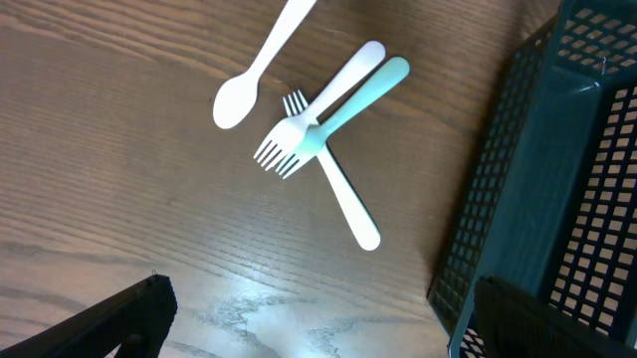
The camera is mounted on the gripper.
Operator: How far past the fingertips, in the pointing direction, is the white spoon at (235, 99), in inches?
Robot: Something like 8.9 inches.
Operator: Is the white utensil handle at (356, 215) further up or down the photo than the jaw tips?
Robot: In the photo, the white utensil handle at (356, 215) appears further up.
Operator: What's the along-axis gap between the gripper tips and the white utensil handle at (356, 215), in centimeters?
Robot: Around 18.8 centimeters forward.
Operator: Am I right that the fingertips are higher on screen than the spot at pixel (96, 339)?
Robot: Yes.
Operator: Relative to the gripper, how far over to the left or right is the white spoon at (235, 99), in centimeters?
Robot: I'd say 7.8 centimeters left.
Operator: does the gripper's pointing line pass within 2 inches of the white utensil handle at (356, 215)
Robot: no
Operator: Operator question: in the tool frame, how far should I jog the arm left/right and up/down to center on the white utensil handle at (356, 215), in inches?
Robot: Go 1.4 inches right and 3.6 inches down.
